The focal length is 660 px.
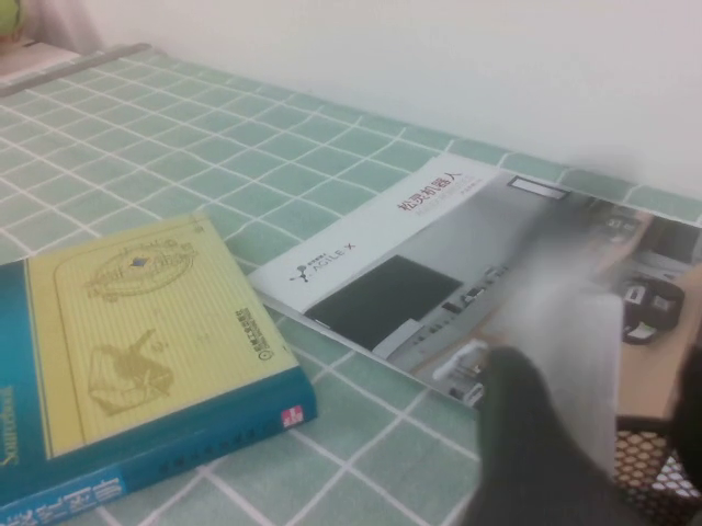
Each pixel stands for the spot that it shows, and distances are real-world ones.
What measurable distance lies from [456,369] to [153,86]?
530 mm

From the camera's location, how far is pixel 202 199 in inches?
19.55

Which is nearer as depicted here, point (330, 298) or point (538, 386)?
point (538, 386)

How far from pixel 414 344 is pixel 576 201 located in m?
0.187

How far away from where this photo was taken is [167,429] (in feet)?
0.946

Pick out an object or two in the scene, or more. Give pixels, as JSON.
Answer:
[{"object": "white-barrelled pen", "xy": [570, 351]}]

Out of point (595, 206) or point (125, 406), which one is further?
point (595, 206)

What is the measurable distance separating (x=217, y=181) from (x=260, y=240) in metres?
0.102

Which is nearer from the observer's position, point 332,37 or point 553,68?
point 553,68

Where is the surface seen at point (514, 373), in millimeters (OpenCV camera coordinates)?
(26, 15, 100)

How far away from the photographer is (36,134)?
24.76 inches

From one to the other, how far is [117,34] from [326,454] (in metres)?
0.711

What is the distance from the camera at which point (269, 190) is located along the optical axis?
502mm

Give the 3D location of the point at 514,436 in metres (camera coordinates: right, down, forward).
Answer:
(0.021, 0.020, 0.080)

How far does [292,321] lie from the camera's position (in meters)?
0.373

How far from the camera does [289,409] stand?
30.3cm

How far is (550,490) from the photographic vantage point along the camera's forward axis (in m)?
0.068

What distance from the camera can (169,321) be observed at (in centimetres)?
34.5
